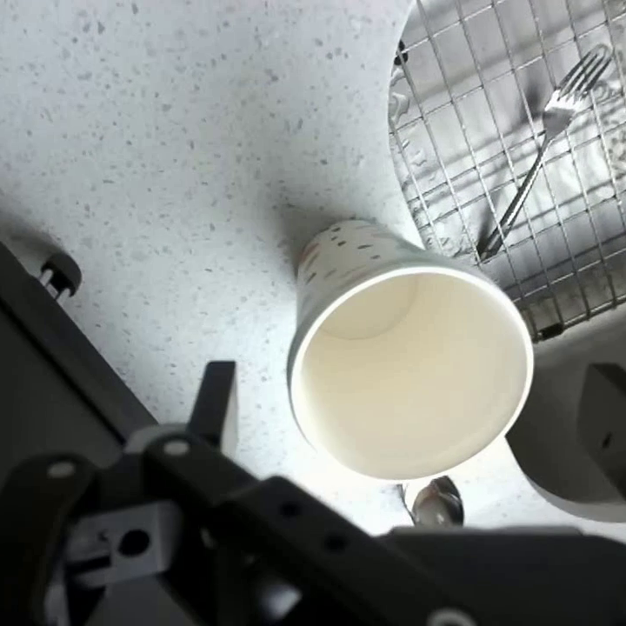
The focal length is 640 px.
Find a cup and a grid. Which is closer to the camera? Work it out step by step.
Cup: at (409, 356), depth ≈ 31.4 cm
Grid: at (604, 200), depth ≈ 58.3 cm
Comparison: 31.4 < 58.3
Closer to the camera: cup
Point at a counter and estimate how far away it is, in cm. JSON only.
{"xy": [161, 131], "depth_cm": 29.6}
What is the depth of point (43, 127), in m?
0.29
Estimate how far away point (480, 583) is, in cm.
8.5
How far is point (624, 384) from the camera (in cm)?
14.2
